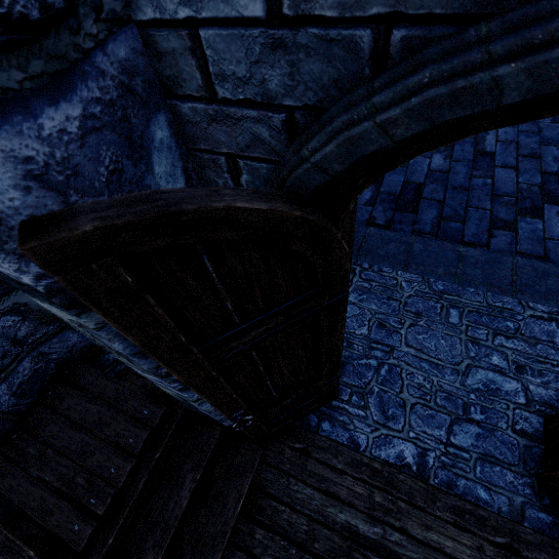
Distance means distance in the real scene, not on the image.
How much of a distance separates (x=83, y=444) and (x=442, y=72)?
297 centimetres

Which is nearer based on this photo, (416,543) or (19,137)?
(19,137)

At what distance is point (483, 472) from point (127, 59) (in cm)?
331

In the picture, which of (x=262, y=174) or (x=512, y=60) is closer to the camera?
(x=512, y=60)

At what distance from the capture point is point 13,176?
27.1 inches

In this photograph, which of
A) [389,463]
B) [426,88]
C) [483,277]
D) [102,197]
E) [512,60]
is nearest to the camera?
[512,60]

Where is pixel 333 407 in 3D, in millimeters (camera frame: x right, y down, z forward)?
(485, 1147, 2858)

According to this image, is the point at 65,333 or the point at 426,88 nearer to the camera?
the point at 426,88

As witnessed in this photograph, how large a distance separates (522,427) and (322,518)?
5.80 ft

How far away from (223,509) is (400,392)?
1.73 metres

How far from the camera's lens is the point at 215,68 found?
2.75 feet

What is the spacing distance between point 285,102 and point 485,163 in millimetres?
4835

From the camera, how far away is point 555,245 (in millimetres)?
3532

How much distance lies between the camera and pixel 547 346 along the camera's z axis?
2907 mm

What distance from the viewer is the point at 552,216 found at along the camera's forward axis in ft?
12.4

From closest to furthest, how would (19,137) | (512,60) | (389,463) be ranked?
(512,60)
(19,137)
(389,463)

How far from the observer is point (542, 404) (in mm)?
2661

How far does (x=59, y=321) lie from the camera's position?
248cm

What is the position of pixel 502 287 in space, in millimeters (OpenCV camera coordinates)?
(2341, 75, 3284)

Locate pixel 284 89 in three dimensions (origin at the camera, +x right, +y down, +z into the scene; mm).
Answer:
(13, -503, 808)

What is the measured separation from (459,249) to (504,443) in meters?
2.00

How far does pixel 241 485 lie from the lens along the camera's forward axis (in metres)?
2.49

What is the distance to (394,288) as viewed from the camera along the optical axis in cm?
345
